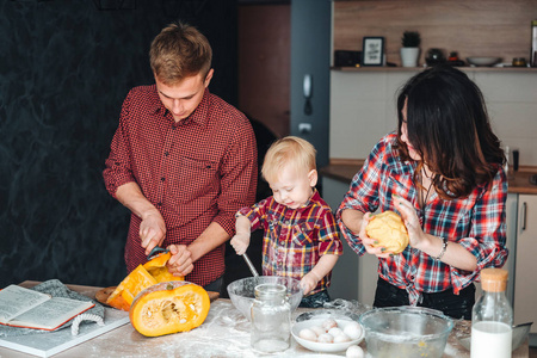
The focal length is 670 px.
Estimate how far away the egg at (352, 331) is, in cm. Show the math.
Endpoints: (343, 330), (362, 330)
Actual span: about 4.8 cm
Span in pixels = 362 - 343 = 19 px
Depth = focal length * actual span / span in pixels = 670 * 4.8 / 19 = 169.3 cm
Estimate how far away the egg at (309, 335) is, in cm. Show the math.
Endpoints: (299, 332), (317, 336)
Actual span: about 4.8 cm
Span in pixels = sqrt((317 - 299)^2 + (336 - 332)^2) = 18 px
Depth = focal length * actual span / span in pixels = 670 * 4.8 / 18 = 178.7 cm
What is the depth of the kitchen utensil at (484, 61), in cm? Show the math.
Endpoints: (466, 61), (502, 61)
Actual span: about 22.2 cm
Span in pixels = 502 - 466 = 36 px
Depth = focal length * actual span / span in pixels = 670 * 22.2 / 36 = 413.2 cm
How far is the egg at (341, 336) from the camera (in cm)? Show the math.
Endpoints: (333, 340), (351, 338)
Actual span: about 4.5 cm
Span in pixels = sqrt((351 - 333)^2 + (340 - 338)^2) = 18 px
Depth = focal length * actual span / span in pixels = 670 * 4.5 / 18 = 167.5 cm
